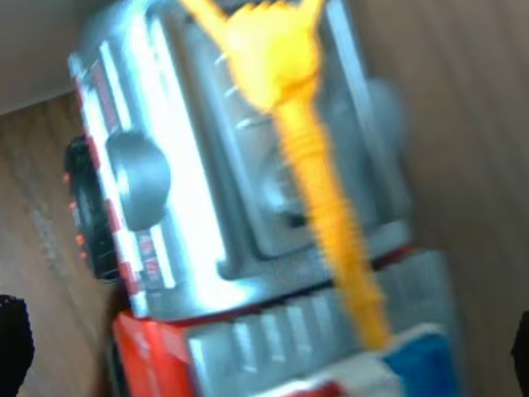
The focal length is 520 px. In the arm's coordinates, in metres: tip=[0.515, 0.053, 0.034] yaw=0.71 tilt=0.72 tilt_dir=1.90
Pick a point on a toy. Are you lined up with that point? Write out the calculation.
Toy: at (265, 381)
Going straight down, the gripper lands at: (266, 345)
Gap right in the image ≈ -0.008 m
Gap up in the image ≈ -0.002 m
Image right, in the arm's axes = (cos(yaw), sin(yaw)) = (cos(0.71), sin(0.71)) = (0.758, 0.652)
Image up, in the arm's axes = (-sin(yaw), cos(yaw)) = (-0.652, 0.758)
Move = gap right × image right + gap up × image up = -0.008 × (0.758, 0.652) + (-0.002) × (-0.652, 0.758) = (-0.005, -0.007) m
New position = tip + move = (0.515, 0.053) + (-0.005, -0.007) = (0.510, 0.046) m
Length of the move = √((-0.005)² + (-0.007)²) = 0.009 m
Lined up (within 0.02 m)? 0.009 < 0.02, so yes
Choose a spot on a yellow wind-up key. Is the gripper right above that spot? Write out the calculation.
Yellow wind-up key: at (314, 176)
Going straight down, the gripper lands at: (266, 345)
Gap right in the image ≈ -0.004 m
Gap up in the image ≈ 0.026 m
Image right, in the arm's axes = (cos(yaw), sin(yaw)) = (cos(0.71), sin(0.71)) = (0.758, 0.652)
Image up, in the arm's axes = (-sin(yaw), cos(yaw)) = (-0.652, 0.758)
Move = gap right × image right + gap up × image up = -0.004 × (0.758, 0.652) + 0.026 × (-0.652, 0.758) = (-0.020, 0.017) m
New position = tip + move = (0.515, 0.053) + (-0.020, 0.017) = (0.495, 0.070) m
Length of the move = √((-0.020)² + 0.017²) = 0.026 m
Lined up (within 0.02 m)? 0.026 ≥ 0.02, so no
